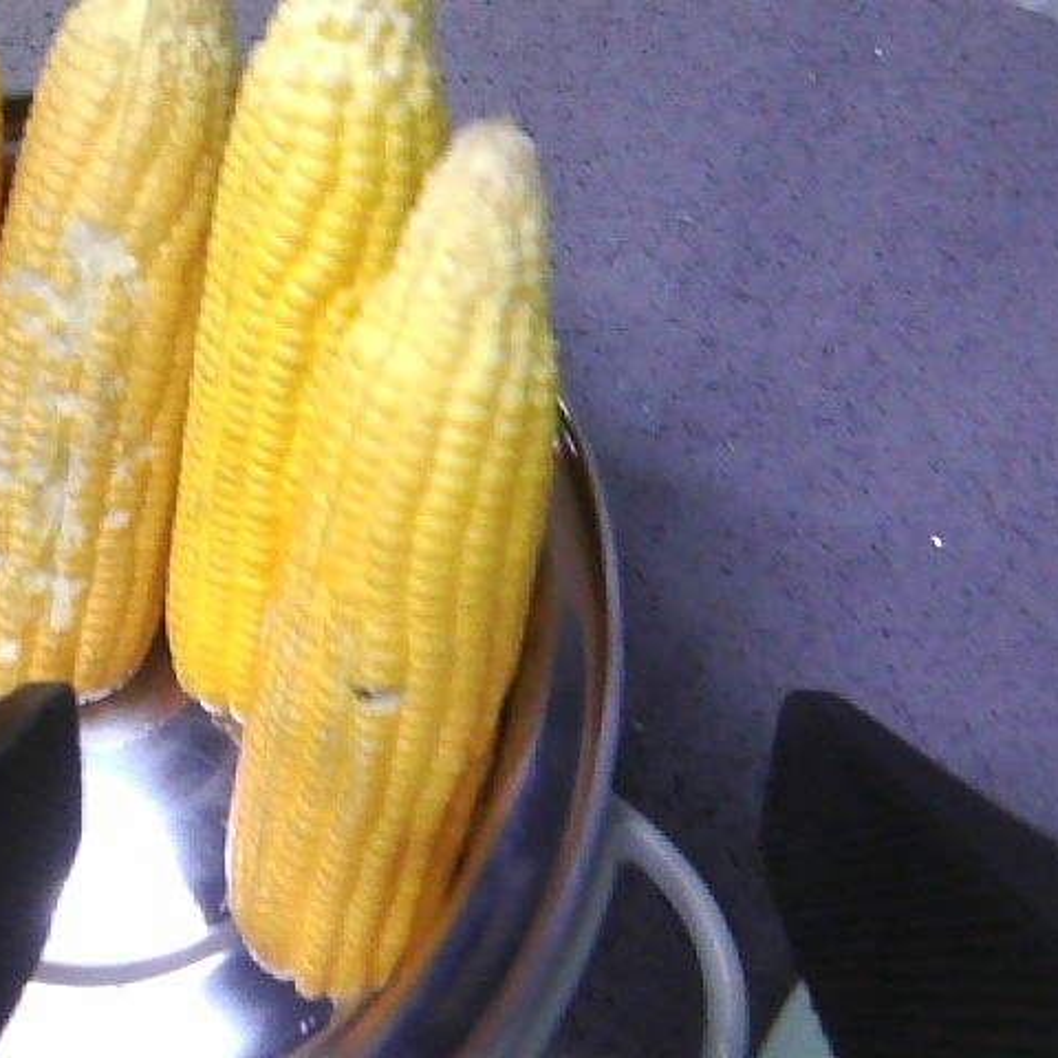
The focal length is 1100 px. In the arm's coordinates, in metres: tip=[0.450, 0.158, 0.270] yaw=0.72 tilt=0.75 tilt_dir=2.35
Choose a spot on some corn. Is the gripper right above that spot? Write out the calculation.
Corn: at (69, 450)
Spot straight below the gripper: (448, 840)
Offset right in the picture ≈ -0.080 m
Offset up in the picture ≈ 0.077 m
Picture right, in the arm's axes = (cos(yaw), sin(yaw)) = (cos(0.72), sin(0.72)) = (0.752, 0.659)
Picture up, in the arm's axes = (-sin(yaw), cos(yaw)) = (-0.659, 0.752)
Move = offset right · picture right + offset up · picture up = -0.080 · (0.752, 0.659) + 0.077 · (-0.659, 0.752) = (-0.111, 0.005) m
Goal = tip + move = (0.450, 0.158) + (-0.111, 0.005) = (0.339, 0.163) m
Distance to move = √((-0.111)² + 0.005²) = 0.111 m
Lined up (within 0.02 m)? 0.111 ≥ 0.02, so no
